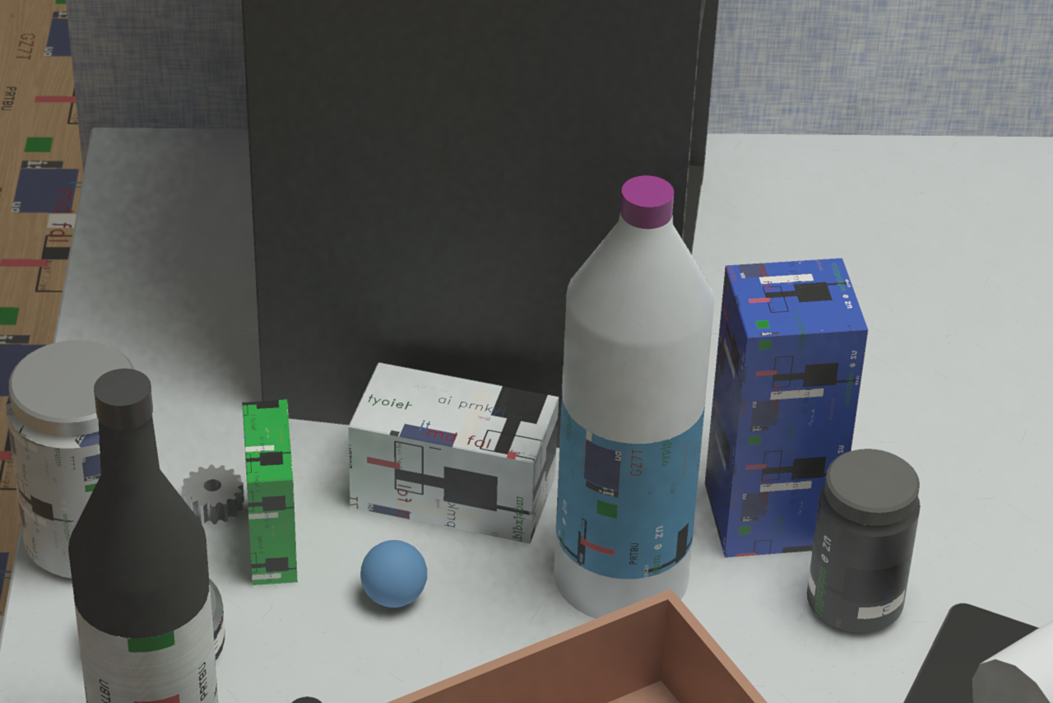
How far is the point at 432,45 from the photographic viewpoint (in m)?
1.62

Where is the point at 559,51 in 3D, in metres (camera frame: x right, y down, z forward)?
(0.020, -0.182, 1.615)

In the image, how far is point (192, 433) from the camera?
5.990 ft

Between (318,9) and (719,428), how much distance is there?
1.241 ft

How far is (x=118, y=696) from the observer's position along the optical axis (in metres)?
1.50

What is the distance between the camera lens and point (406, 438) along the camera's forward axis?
171.9 cm

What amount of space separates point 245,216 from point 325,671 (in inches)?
18.57

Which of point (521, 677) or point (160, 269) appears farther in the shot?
point (160, 269)

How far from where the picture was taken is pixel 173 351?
1.89 m

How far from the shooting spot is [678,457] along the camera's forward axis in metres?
1.62

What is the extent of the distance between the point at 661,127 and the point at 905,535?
0.29 meters

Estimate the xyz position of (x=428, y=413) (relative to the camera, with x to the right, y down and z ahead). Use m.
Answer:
(-0.064, 0.041, 1.737)

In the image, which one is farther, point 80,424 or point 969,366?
point 969,366

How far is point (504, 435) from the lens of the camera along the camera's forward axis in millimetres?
1722

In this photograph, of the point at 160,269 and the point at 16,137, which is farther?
the point at 16,137

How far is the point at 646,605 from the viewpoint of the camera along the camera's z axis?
1.60 m

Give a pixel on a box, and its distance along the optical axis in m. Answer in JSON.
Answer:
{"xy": [781, 400], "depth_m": 1.661}

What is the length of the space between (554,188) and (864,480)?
0.27 m
